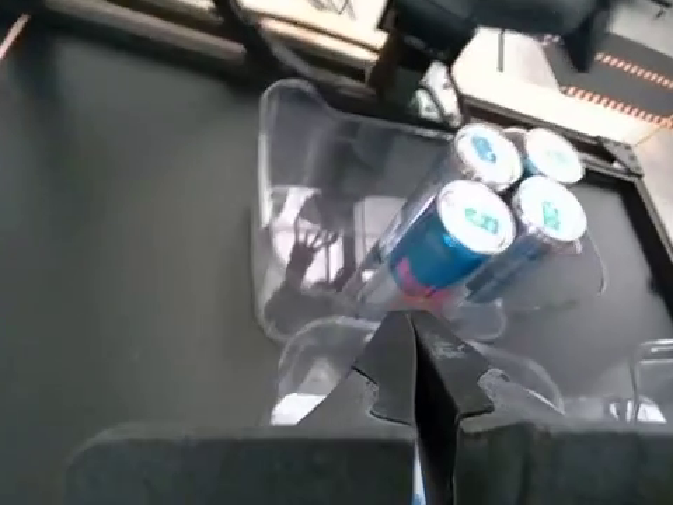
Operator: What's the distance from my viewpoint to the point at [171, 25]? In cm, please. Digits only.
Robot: 46.2
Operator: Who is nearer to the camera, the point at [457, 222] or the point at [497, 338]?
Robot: point at [457, 222]
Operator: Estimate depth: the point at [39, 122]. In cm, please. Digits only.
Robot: 37.2
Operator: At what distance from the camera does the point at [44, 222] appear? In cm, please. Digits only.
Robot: 32.9
